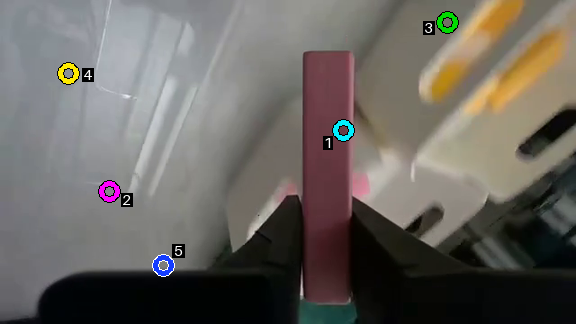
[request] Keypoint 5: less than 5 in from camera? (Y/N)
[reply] N.
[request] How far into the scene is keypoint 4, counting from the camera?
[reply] 5.5 in.
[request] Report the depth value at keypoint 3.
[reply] 6.0 in.
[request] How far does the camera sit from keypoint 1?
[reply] 3.2 in.
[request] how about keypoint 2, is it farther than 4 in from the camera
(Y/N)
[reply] Y.
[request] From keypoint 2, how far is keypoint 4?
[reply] 3.3 in.
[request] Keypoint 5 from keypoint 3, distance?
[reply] 11.5 in.
